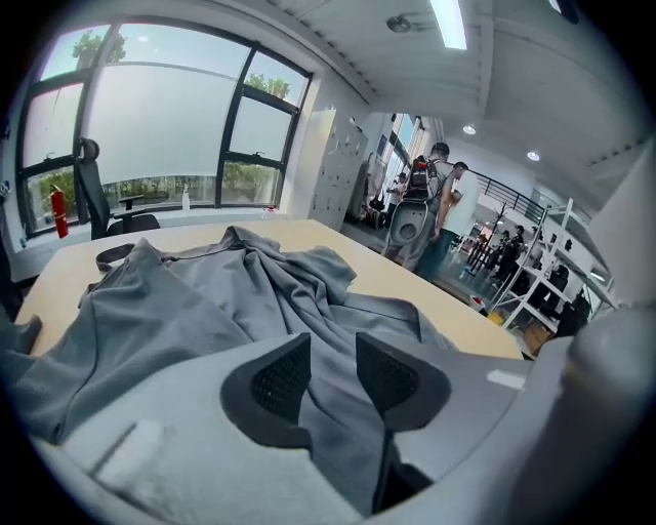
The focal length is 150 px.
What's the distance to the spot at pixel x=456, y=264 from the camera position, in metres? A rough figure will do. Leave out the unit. 3.0
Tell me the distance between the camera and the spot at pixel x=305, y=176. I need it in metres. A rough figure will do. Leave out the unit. 1.8
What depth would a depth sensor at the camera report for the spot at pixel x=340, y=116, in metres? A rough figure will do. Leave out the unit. 1.4
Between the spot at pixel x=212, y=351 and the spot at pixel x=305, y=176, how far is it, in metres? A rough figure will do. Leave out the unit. 2.0
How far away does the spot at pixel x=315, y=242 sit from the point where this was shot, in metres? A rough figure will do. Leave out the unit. 0.5
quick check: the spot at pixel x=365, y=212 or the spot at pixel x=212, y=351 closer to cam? spot at pixel x=212, y=351
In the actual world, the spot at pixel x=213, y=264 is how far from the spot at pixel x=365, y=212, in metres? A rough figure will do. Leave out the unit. 3.2
